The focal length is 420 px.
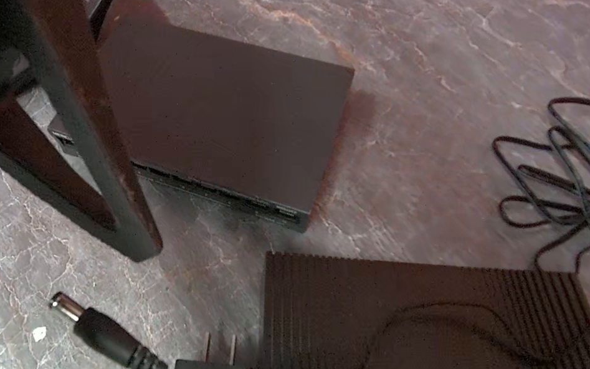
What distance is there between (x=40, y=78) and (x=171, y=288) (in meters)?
0.144

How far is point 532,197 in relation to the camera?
0.896 ft

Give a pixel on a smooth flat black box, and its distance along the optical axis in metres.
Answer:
[229, 116], 0.249 metres

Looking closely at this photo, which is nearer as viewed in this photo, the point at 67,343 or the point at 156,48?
the point at 67,343

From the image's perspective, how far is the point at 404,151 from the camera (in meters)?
0.285

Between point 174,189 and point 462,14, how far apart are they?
0.822ft

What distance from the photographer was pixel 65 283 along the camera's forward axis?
206 mm

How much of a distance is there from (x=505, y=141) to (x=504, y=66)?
6.4 centimetres

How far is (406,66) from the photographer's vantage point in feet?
1.070

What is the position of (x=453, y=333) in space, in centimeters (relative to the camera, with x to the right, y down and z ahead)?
(6.6, 6.1, 19.5)

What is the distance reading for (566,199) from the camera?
279 mm

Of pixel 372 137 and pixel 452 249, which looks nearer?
pixel 452 249

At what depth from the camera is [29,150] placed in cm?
11.6

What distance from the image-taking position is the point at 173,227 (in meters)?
0.234

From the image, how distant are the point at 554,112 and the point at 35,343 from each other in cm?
33.5

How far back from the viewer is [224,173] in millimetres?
228

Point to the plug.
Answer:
(98,331)

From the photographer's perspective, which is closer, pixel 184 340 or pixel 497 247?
pixel 184 340

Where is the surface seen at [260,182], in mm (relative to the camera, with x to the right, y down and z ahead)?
(-20, 0, 227)
